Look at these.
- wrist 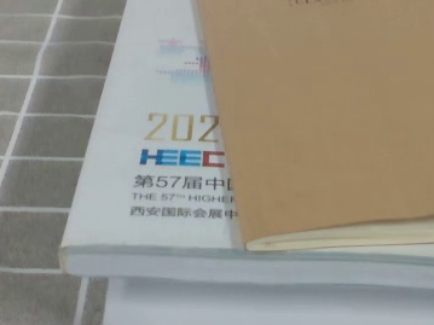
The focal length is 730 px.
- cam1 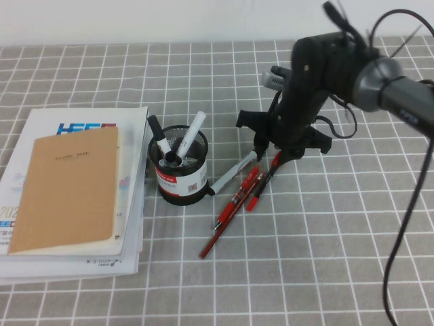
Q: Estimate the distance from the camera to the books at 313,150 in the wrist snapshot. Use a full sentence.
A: Seen from the camera, the books at 313,150 in the wrist snapshot lies at a depth of 27.6 cm.
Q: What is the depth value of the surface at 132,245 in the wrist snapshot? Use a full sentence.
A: The surface at 132,245 in the wrist snapshot has a depth from the camera of 23.7 cm.
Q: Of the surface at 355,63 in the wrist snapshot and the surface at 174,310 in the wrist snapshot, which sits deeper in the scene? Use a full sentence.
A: Of the surface at 355,63 in the wrist snapshot and the surface at 174,310 in the wrist snapshot, the more distant from the viewpoint is the surface at 355,63 in the wrist snapshot.
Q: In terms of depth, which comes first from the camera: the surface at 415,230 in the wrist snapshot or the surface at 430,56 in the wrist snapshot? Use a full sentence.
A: Weighing the surface at 415,230 in the wrist snapshot against the surface at 430,56 in the wrist snapshot for camera distance, the nearer is the surface at 415,230 in the wrist snapshot.
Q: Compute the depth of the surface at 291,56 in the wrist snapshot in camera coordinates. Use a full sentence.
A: The depth at the surface at 291,56 in the wrist snapshot is 33.6 cm.
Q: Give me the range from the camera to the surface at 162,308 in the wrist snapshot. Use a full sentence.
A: The camera is separated from the surface at 162,308 in the wrist snapshot by 25.1 cm.
